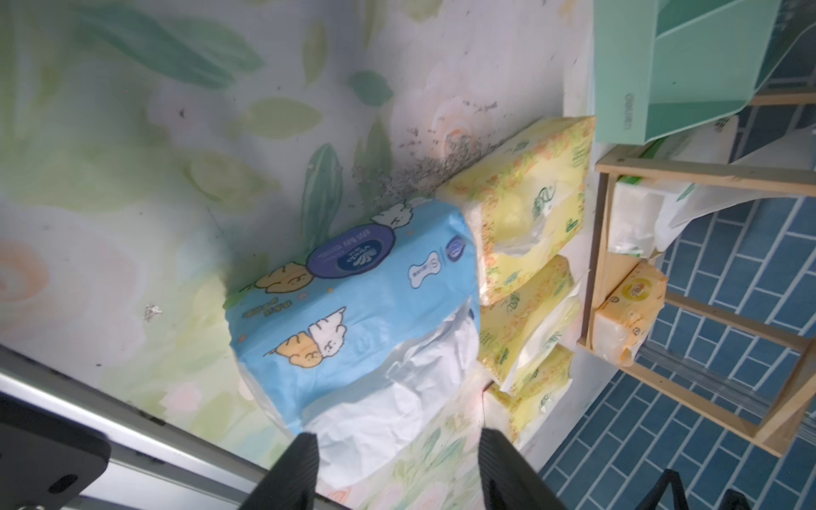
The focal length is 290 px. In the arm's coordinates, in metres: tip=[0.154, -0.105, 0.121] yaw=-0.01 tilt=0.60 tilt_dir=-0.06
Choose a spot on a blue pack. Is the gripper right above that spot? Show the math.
Blue pack: pixel (353, 310)
Going straight down, the gripper lands at: (330, 334)
Offset right in the picture ≈ 0.013 m
Offset up in the picture ≈ 0.008 m
Picture right, in the arm's axes = (cos(yaw), sin(yaw)) = (cos(-0.01), sin(-0.01)) = (1.000, -0.010)
Picture up, in the arm's axes = (-sin(yaw), cos(yaw)) = (0.010, 1.000)
Move = offset right × picture right + offset up × picture up = 0.013 × (1.000, -0.010) + 0.008 × (0.010, 1.000) = (0.013, 0.008) m
Goal = tip + move = (0.154, -0.105) + (0.013, 0.008) = (0.167, -0.097) m
Distance to move = √(0.013² + 0.008²) = 0.015 m
Lined up (within 0.02 m)? 0.015 < 0.02, so yes
